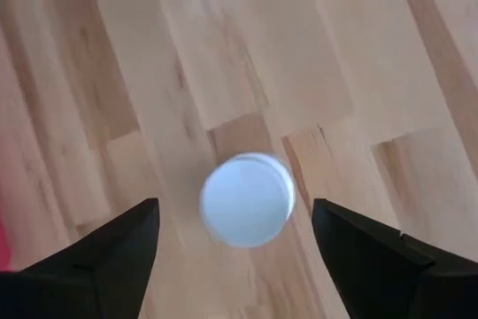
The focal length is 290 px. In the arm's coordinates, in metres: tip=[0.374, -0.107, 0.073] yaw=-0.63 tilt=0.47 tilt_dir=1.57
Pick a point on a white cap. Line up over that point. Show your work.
White cap: pixel (247, 199)
Spot straight below the gripper: (244, 206)
Offset right in the image ≈ 0.000 m
Offset up in the image ≈ 0.003 m
Image right, in the arm's axes = (cos(yaw), sin(yaw)) = (cos(-0.63), sin(-0.63)) = (0.808, -0.589)
Image up, in the arm's axes = (-sin(yaw), cos(yaw)) = (0.589, 0.808)
Move = offset right * image right + offset up * image up = 0.000 * (0.808, -0.589) + 0.003 * (0.589, 0.808) = (0.002, 0.002) m
Target = tip + move = (0.374, -0.107) + (0.002, 0.002) = (0.376, -0.105) m
Distance to move = sqrt(0.002^2 + 0.002^2) = 0.003 m
Lined up before the move (within 0.02 m)? 0.003 < 0.02, so yes
